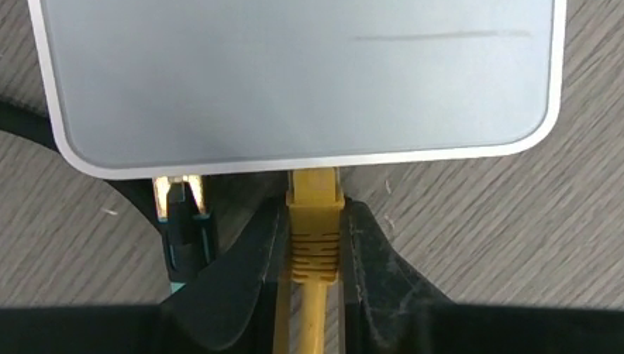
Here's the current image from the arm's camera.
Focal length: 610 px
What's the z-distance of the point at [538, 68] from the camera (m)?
In camera coordinates, the point at [538, 68] has a depth of 0.122 meters.
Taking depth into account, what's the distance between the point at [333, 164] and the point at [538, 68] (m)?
The actual distance between the point at [333, 164] and the point at [538, 68] is close to 0.047 meters.
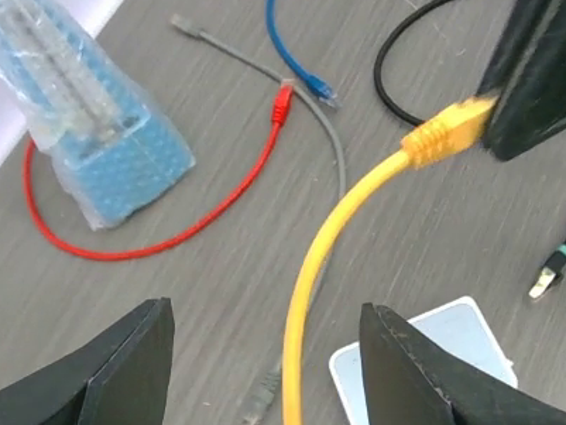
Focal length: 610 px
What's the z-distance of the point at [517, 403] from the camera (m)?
In camera coordinates, the point at [517, 403] has a depth of 0.083 meters.
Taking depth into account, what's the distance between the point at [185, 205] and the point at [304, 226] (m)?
The actual distance between the point at [185, 205] and the point at [304, 226] is close to 0.110 meters.
